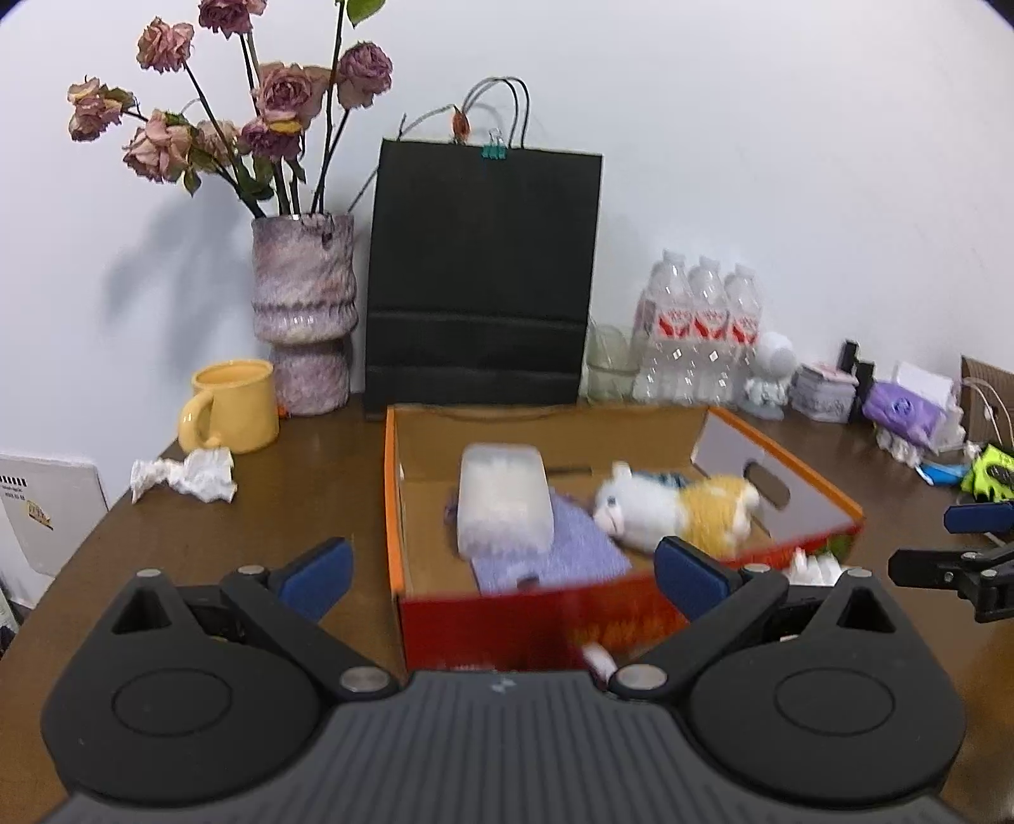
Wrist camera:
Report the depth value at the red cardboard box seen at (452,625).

The red cardboard box seen at (452,625) sits about 21 centimeters away.

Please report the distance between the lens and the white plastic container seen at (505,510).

The depth is 31 centimeters.

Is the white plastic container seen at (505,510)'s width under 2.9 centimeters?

no

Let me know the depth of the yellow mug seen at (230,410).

Its depth is about 42 centimeters.

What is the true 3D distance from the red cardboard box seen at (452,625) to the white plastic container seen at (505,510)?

roughly 12 centimeters

